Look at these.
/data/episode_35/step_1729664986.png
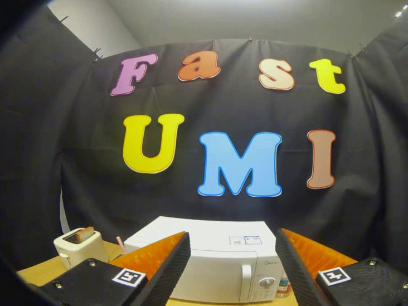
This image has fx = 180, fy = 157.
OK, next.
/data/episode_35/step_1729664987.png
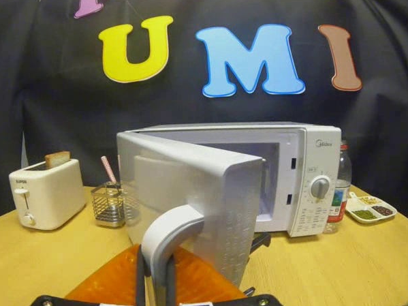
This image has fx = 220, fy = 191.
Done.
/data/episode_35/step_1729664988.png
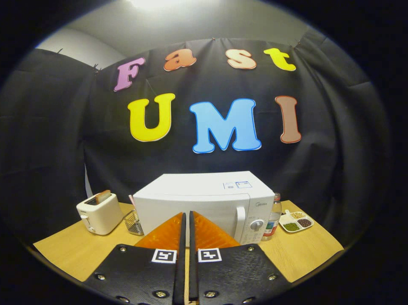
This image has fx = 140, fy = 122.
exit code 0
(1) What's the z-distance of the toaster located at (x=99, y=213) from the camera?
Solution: 34.9 cm
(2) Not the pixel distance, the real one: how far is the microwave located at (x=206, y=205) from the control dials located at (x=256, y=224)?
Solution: 16.1 cm
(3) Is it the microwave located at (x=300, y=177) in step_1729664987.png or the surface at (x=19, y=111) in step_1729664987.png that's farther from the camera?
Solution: The surface at (x=19, y=111) in step_1729664987.png
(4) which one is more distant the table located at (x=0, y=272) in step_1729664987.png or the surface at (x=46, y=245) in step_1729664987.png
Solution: The surface at (x=46, y=245) in step_1729664987.png
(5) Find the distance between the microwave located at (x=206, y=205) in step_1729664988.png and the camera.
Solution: 31.8 cm
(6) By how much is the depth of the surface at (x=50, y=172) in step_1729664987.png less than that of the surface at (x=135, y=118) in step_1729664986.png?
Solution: 41.8 cm
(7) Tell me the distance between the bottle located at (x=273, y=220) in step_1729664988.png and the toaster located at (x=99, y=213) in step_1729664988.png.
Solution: 59.3 cm
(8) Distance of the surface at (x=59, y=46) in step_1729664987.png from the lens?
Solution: 72.6 cm
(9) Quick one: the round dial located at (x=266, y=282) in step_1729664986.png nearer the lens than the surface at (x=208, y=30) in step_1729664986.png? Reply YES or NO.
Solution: YES
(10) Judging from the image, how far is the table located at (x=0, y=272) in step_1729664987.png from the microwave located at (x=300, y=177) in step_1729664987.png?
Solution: 57.7 cm
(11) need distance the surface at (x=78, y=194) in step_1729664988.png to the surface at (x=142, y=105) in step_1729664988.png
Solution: 84.0 cm
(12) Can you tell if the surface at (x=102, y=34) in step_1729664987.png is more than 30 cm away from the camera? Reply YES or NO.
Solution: YES
